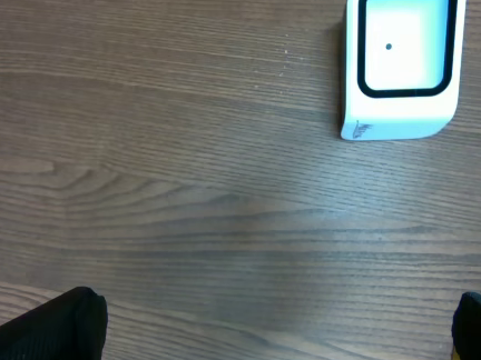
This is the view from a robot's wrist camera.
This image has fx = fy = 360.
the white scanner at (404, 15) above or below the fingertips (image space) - above
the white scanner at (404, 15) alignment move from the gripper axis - 95 millimetres right, 66 millimetres up
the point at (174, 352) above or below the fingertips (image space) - below
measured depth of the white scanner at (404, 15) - 266 millimetres
